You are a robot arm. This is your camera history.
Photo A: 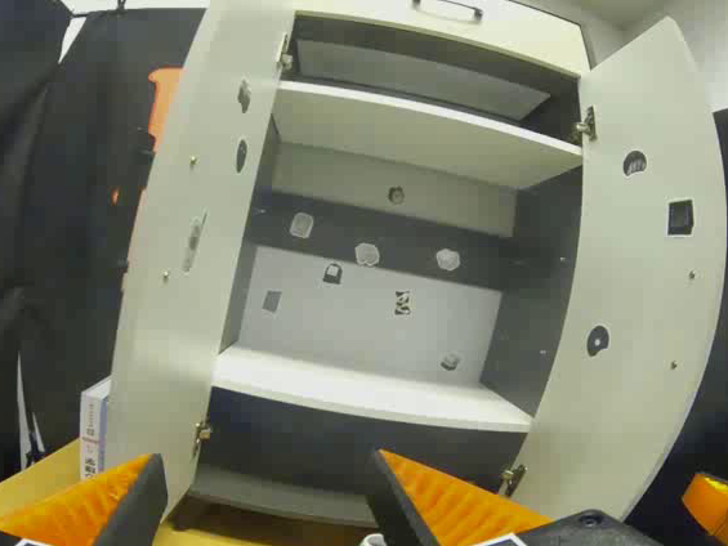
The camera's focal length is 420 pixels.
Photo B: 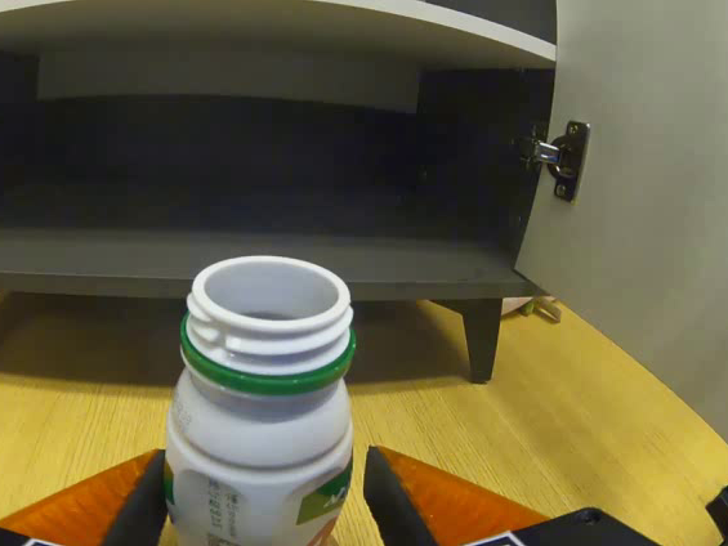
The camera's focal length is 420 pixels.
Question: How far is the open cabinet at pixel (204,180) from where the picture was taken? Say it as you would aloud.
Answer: thirty-nine centimetres

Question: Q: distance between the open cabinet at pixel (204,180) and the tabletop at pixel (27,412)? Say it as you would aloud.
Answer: thirty-one centimetres

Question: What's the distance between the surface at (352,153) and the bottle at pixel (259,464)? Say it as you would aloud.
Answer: forty-three centimetres

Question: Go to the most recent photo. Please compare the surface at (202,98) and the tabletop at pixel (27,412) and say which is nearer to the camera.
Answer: the tabletop at pixel (27,412)

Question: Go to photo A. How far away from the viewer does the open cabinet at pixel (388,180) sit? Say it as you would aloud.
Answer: eighty-one centimetres

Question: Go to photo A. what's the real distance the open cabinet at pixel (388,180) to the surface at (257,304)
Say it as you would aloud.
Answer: thirty-eight centimetres

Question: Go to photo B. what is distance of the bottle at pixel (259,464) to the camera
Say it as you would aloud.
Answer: eight centimetres

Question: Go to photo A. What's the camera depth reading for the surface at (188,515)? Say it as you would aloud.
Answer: forty-seven centimetres

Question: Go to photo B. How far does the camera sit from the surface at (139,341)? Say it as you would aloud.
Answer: thirty-two centimetres

